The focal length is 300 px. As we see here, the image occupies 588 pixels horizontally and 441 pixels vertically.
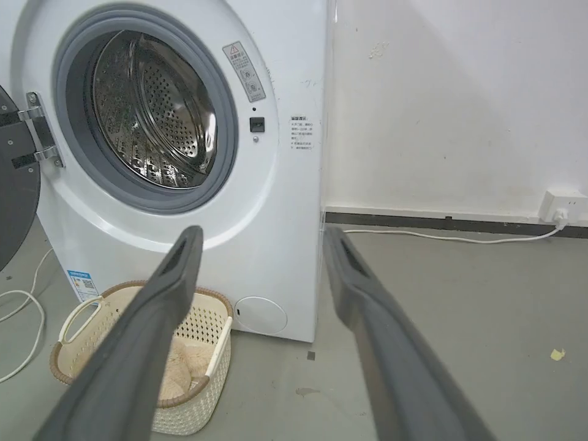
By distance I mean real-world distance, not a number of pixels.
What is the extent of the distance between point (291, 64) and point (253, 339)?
56.4 centimetres

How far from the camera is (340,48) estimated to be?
819 millimetres

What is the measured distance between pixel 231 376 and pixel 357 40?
872 mm

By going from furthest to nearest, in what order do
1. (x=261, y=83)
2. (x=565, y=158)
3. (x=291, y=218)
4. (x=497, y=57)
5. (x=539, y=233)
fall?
(x=539, y=233) > (x=565, y=158) > (x=497, y=57) > (x=291, y=218) > (x=261, y=83)

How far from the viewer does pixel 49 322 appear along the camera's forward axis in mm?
702

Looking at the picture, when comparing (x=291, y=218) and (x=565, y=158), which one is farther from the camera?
(x=565, y=158)

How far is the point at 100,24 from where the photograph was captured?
0.395m

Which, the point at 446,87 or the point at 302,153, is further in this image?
the point at 446,87

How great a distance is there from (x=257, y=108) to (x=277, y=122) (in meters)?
0.036

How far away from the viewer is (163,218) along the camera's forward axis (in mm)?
557

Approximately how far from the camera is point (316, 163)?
43.9 cm

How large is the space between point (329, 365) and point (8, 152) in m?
0.718

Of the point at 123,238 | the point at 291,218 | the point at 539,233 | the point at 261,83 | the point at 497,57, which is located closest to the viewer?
the point at 261,83

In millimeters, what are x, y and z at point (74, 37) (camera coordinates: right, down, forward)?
(-336, -283, 412)

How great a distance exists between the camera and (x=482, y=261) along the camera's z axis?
3.051ft

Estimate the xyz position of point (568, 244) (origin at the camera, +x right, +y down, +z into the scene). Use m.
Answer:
(0.825, 0.071, 0.988)

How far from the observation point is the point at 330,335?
2.310 ft

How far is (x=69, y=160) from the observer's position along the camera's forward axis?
1.712ft

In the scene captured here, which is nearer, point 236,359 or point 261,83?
point 261,83

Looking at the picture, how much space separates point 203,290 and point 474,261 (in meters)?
0.776

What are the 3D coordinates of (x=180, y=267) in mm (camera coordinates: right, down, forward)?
(-35, 14, 89)

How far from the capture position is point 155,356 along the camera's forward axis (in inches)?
2.70

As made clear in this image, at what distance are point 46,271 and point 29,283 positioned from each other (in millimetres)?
57
